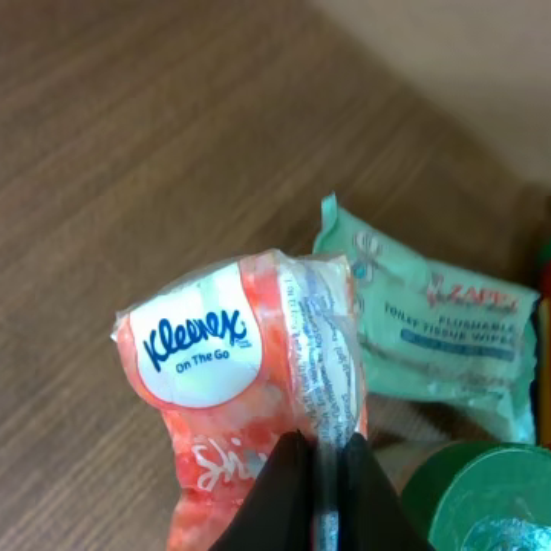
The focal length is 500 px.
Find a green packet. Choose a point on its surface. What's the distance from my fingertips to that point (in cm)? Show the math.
Where the fingertips would meet: pixel (323, 456), depth ~ 9.5 cm
Green packet: pixel (446, 326), depth ~ 22.4 cm
Ahead = object depth - fingertip depth = 22.4 - 9.5 = 12.9 cm
Right of the fingertips ~ 5.5 cm
Down from the fingertips ~ -1.1 cm
Distance = sqrt(ahead**2 + right**2 + down**2) = sqrt(12.9**2 + 5.5**2 + (-1.1)**2) = 14.1 cm
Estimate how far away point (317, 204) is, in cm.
25.3
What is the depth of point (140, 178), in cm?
22.9
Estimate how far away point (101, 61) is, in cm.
24.2
